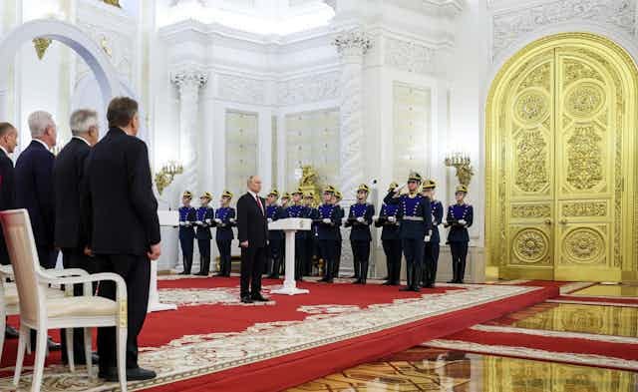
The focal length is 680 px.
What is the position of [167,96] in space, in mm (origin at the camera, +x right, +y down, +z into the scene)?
(-3255, -2149, 14742)

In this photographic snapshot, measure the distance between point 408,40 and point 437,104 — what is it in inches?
55.4

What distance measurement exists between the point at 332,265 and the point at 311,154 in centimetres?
416

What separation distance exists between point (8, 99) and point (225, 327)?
766 cm

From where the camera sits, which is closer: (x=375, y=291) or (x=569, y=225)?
(x=375, y=291)

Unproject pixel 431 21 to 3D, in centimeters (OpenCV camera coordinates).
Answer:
(224, -348, 1366)

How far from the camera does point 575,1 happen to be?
41.3 feet

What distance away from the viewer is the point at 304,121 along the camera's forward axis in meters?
15.2

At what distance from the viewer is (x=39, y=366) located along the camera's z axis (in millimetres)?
3332

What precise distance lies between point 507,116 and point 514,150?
701 millimetres

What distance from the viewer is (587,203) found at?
12.5 meters

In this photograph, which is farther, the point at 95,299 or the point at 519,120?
the point at 519,120

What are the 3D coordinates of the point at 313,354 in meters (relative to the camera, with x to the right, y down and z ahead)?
(-0.04, 1.10, 4.73)

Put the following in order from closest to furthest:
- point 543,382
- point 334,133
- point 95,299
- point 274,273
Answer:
point 95,299 → point 543,382 → point 274,273 → point 334,133

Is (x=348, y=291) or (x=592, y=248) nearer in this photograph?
(x=348, y=291)

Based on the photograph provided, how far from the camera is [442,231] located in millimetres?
13359

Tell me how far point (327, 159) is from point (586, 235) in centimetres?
542

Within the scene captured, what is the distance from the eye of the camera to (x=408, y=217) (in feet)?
31.5

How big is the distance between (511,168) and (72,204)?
10.6 meters

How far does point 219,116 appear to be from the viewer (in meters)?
14.7

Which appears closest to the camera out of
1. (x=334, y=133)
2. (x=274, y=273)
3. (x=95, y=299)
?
(x=95, y=299)

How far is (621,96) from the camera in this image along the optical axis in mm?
12297

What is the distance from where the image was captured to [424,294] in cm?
904
